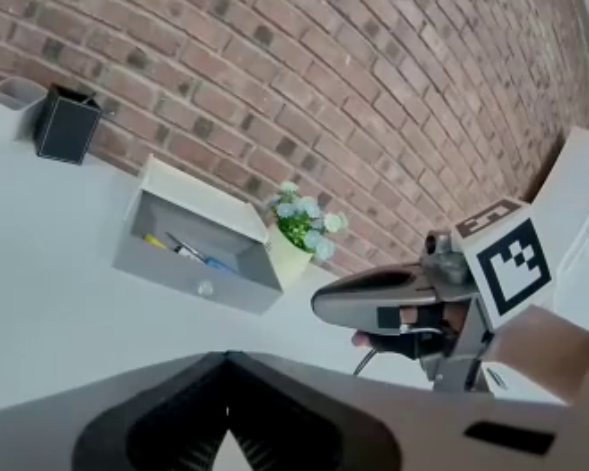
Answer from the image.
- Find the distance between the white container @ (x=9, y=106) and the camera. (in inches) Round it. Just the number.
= 11
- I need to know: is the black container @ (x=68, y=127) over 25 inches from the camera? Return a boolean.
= False
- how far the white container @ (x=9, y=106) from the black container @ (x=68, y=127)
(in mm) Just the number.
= 139
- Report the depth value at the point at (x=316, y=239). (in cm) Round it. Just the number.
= 54
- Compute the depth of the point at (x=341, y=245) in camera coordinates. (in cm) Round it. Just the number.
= 86
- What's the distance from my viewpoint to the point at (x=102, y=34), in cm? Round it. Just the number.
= 35
